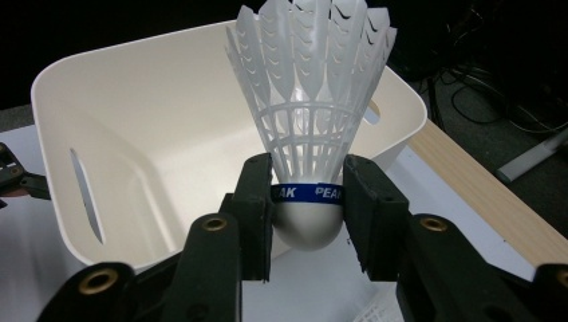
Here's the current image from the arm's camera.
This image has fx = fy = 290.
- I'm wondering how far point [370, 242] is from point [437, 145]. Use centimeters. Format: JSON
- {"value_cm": 42.4}
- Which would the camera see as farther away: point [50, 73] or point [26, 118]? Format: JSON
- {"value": "point [26, 118]"}
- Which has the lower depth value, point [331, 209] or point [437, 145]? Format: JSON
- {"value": "point [331, 209]"}
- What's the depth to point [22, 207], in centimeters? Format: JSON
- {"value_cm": 29.5}
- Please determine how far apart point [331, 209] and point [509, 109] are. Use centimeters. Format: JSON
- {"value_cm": 184.6}
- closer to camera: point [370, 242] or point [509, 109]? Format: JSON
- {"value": "point [370, 242]"}
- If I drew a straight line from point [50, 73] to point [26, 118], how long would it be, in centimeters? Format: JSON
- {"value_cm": 126.1}
